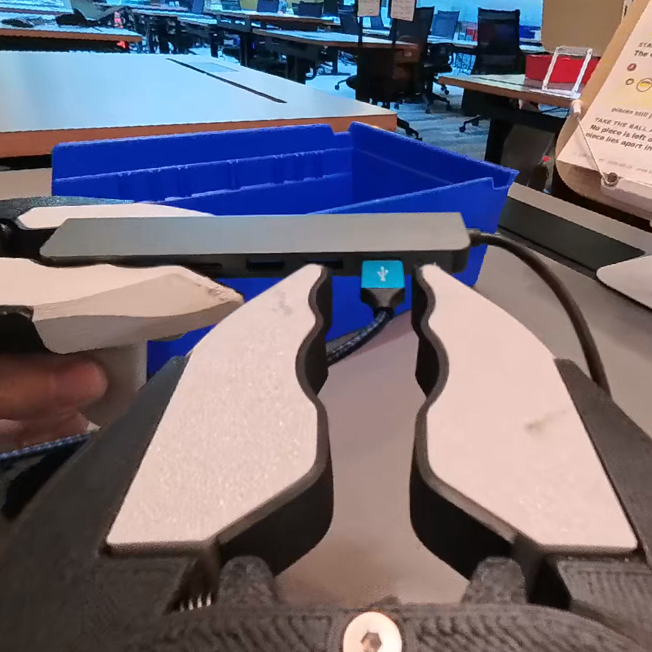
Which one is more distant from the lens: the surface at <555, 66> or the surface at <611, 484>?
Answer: That's the surface at <555, 66>.
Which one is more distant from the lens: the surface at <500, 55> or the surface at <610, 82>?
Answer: That's the surface at <500, 55>.
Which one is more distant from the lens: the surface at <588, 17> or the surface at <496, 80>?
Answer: That's the surface at <496, 80>.
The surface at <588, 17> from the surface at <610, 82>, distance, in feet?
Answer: About 5.6 ft, straight-line.
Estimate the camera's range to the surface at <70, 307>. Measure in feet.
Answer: I'd say 0.5 ft.
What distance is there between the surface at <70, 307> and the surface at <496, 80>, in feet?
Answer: It's about 8.0 ft.
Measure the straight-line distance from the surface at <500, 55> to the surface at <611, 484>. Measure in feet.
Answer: Looks like 16.1 ft.
